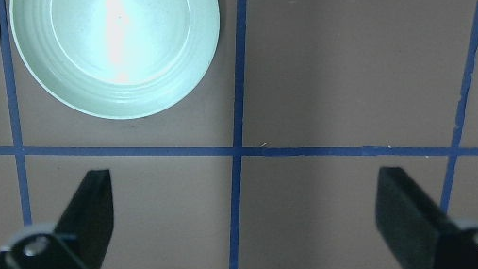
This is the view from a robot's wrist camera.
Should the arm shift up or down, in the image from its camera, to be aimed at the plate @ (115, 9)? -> Needs to go up.
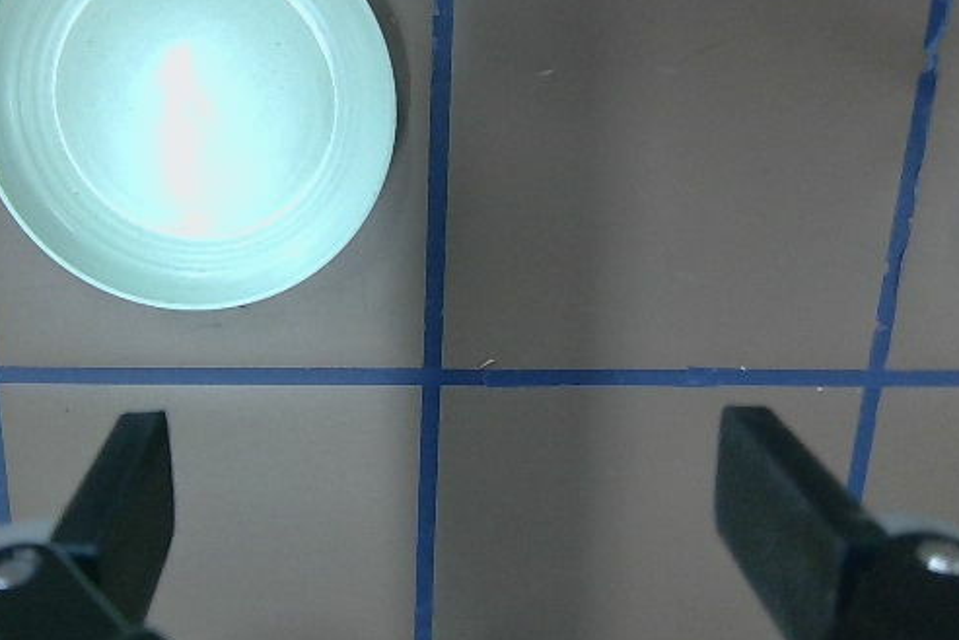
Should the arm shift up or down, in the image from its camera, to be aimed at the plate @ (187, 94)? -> Needs to go up.
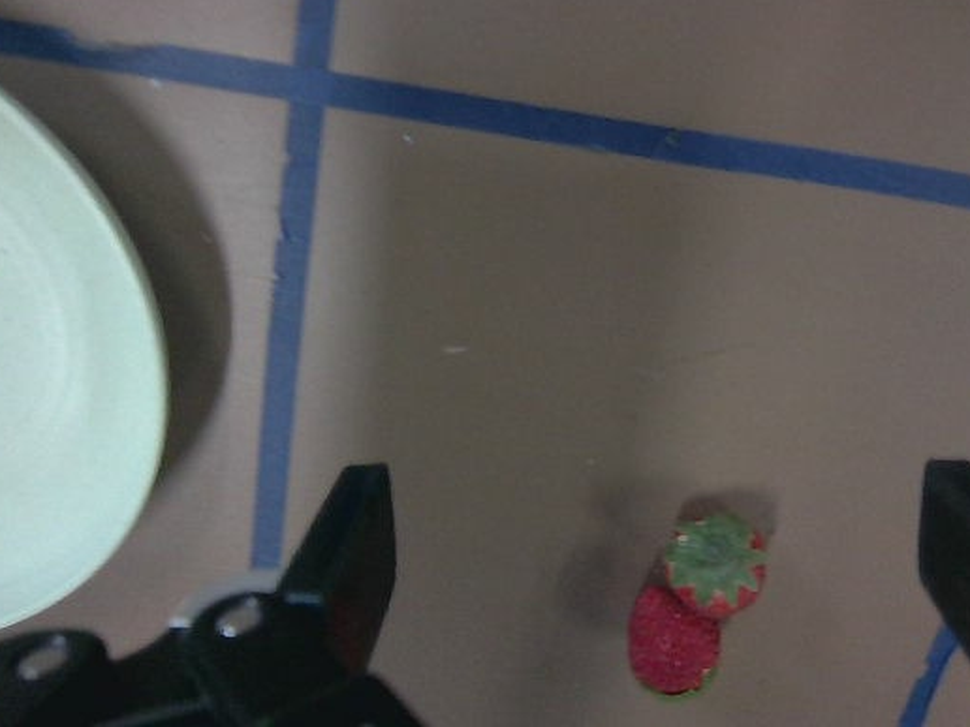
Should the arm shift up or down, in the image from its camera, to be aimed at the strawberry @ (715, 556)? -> Needs to go down.
